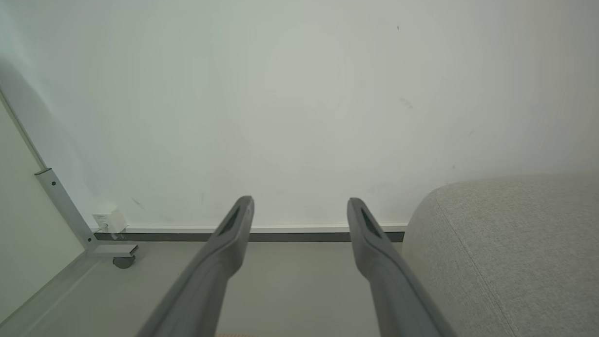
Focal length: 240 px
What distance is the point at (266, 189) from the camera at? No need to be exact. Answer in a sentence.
The depth is 75 cm.
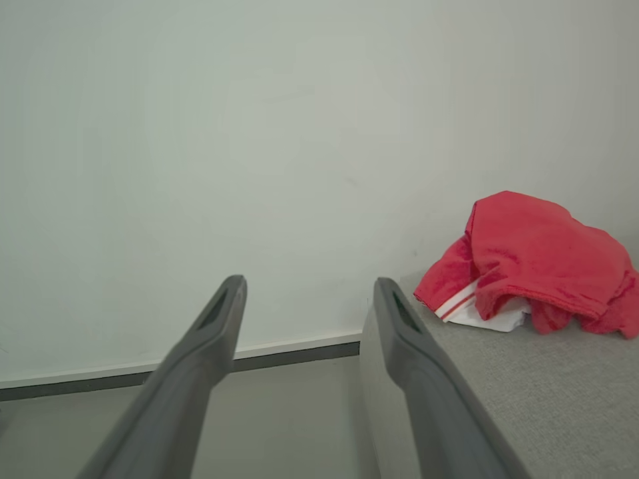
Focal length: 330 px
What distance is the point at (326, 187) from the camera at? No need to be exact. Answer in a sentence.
The depth is 66 cm.
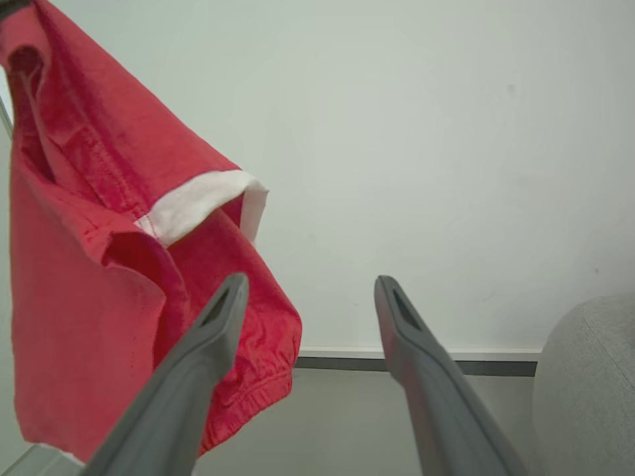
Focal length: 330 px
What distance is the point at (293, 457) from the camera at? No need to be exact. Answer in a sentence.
The depth is 64 cm.
